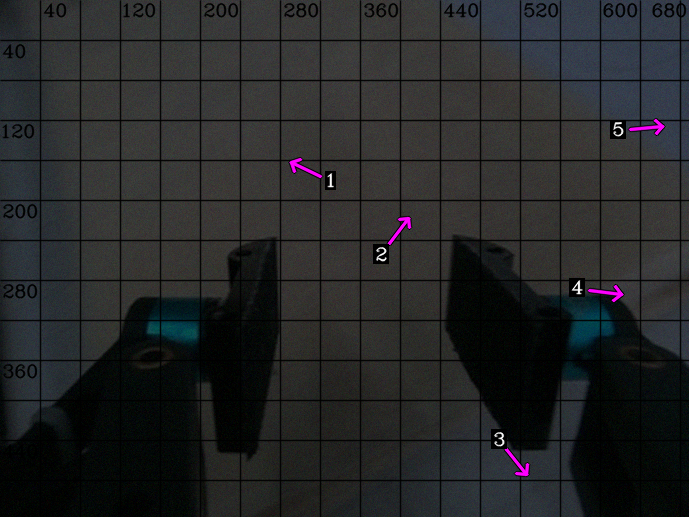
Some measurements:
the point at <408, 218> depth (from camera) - 18.2 centimetres.
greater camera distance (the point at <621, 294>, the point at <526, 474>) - The point at <621, 294>.
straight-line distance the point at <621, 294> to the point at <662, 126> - 8.9 centimetres.
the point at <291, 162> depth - 20.6 centimetres.
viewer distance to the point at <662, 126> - 20.0 centimetres.
